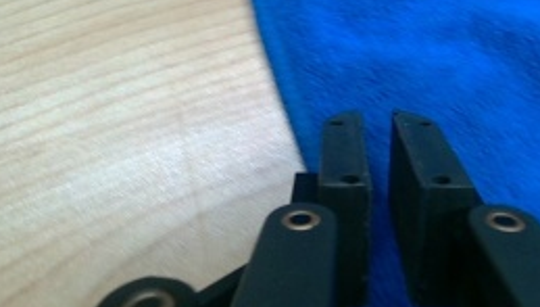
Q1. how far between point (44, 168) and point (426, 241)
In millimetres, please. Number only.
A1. 112

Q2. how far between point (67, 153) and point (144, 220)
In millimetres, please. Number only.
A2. 32

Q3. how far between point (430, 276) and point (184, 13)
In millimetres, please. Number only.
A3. 123

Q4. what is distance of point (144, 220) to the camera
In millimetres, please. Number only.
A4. 132

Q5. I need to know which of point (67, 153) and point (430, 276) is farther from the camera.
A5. point (67, 153)

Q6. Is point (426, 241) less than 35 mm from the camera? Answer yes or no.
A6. No

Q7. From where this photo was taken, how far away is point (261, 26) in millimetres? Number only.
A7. 149

